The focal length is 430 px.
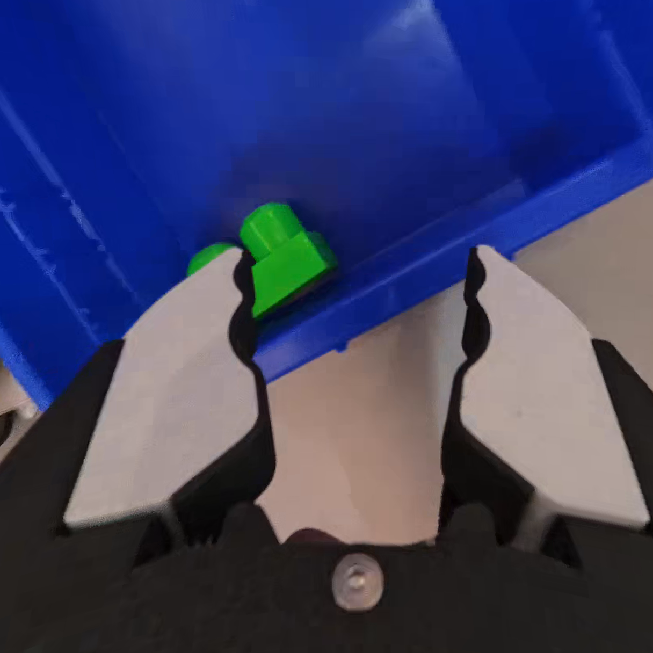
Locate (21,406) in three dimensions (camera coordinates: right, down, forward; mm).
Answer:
(-163, 40, 256)

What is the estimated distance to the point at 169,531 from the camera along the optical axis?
0.067 metres

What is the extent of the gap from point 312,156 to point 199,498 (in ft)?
0.548

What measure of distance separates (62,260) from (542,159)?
0.643 feet

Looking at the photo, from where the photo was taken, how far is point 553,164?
0.586 ft

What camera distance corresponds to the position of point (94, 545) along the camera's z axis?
0.063 meters

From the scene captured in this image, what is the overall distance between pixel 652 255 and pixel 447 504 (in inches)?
6.48

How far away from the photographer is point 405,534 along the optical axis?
25.5 centimetres

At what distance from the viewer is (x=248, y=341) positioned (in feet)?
0.345

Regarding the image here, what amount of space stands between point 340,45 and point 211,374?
16.8cm

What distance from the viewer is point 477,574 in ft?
0.169

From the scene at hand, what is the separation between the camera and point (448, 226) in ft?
0.597

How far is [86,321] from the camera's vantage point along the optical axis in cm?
15.5

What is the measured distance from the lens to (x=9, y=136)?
161 mm

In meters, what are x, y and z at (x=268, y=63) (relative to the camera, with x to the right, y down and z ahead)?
(-0.026, -0.121, 0.188)

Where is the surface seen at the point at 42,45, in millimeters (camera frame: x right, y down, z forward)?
(-126, -127, 193)
